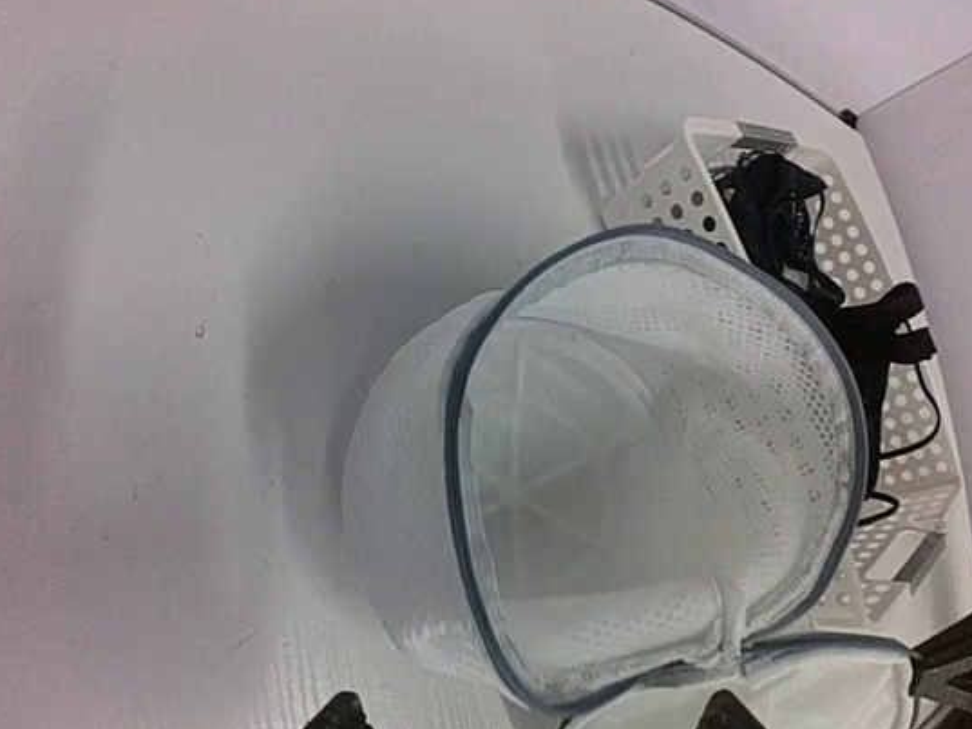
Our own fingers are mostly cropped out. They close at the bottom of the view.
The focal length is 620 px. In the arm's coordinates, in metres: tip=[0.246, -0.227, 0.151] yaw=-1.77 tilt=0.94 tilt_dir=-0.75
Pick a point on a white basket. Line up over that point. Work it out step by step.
White basket: pixel (676, 165)
Going straight down, the gripper lands at: (309, 650)
Gap right in the picture: about 0.139 m
Gap up in the picture: about 0.234 m
Picture right, in the arm's axes = (cos(yaw), sin(yaw)) = (cos(-1.77), sin(-1.77)) = (-0.198, -0.980)
Picture up, in the arm's axes = (-sin(yaw), cos(yaw)) = (0.980, -0.198)
Move = gap right * picture right + gap up * picture up = 0.139 * (-0.198, -0.980) + 0.234 * (0.980, -0.198) = (0.202, -0.183) m
New position = tip + move = (0.246, -0.227) + (0.202, -0.183) = (0.448, -0.410) m
Distance to move = sqrt(0.202^2 + (-0.183)^2) = 0.273 m
Lined up to begin with (within 0.02 m)? 0.273 >= 0.02, so no
